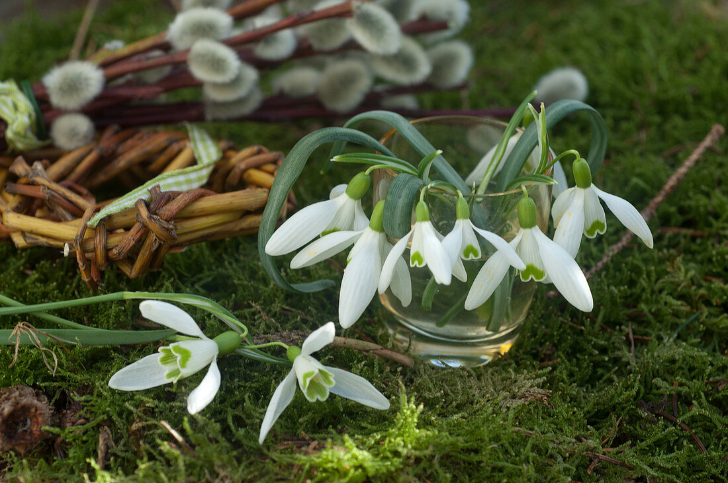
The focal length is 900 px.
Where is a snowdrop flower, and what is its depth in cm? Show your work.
Pixel: (179, 357)
Edge pixels: (111, 377), (239, 343)
Size in the image = √((239 − 111)² + (377 − 343)²) = 132 px
Actual size ≈ 3.4 cm
Distance from the camera = focal length × actual size ÷ size in the image = 900 × 3.4 ÷ 132 = 23.2 cm
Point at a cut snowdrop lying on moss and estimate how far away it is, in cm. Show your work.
Pixel: (318, 380)
Edge pixels: (275, 390), (368, 381)
Size in the image = √((368 − 275)² + (390 − 381)²) = 93 px
Actual size ≈ 2.4 cm
Distance from the camera = focal length × actual size ÷ size in the image = 900 × 2.4 ÷ 93 = 23.2 cm
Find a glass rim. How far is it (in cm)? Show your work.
Pixel: (466, 118)
Edge pixels: (386, 131), (552, 176)
Size in the image = √((552 − 386)² + (176 − 131)²) = 172 px
Actual size ≈ 5.1 cm
Distance from the camera = focal length × actual size ÷ size in the image = 900 × 5.1 ÷ 172 = 26.7 cm
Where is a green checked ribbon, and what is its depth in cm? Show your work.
Pixel: (173, 178)
Edge pixels: (91, 226), (218, 146)
Size in the image = √((218 − 91)² + (226 − 146)²) = 150 px
Actual size ≈ 5.1 cm
Distance from the camera = focal length × actual size ÷ size in the image = 900 × 5.1 ÷ 150 = 30.6 cm
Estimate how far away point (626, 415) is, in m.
0.268
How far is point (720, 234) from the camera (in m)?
0.333
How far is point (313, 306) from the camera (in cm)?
29.7
